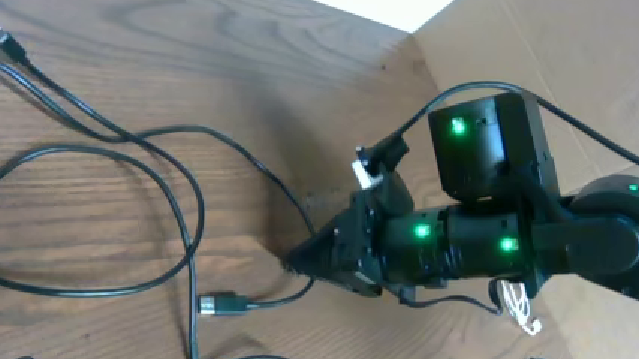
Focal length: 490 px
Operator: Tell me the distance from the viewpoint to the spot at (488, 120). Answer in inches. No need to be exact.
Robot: 12 inches.
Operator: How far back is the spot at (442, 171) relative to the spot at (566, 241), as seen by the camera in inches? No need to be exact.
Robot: 2 inches.
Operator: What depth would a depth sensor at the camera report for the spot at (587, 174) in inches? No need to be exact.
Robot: 33 inches.
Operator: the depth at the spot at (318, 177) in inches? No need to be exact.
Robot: 22 inches.
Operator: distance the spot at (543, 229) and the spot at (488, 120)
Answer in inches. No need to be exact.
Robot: 3 inches.
